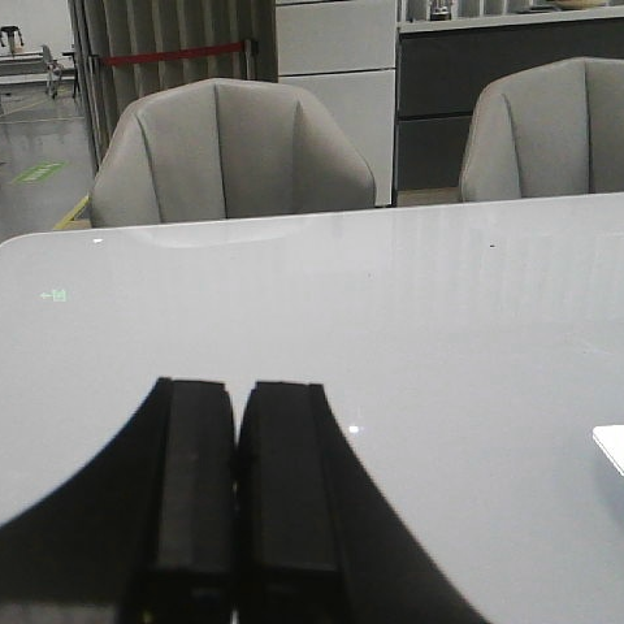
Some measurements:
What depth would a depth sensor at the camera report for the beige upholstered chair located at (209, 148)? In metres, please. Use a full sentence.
The beige upholstered chair located at (209, 148) has a depth from the camera of 1.14 m.
